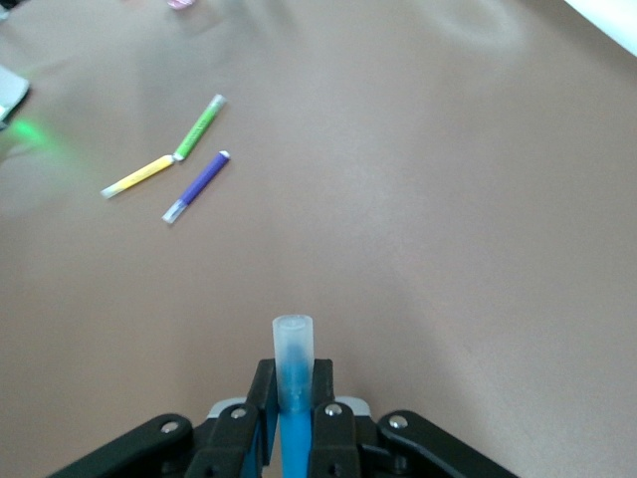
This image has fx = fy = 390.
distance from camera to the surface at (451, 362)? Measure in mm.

342 mm

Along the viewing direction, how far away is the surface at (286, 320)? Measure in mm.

150 mm

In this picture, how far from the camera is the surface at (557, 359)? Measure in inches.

12.4 in

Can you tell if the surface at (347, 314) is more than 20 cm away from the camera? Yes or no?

yes

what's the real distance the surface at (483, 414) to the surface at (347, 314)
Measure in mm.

150 mm

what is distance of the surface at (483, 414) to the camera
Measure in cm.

31.6 cm

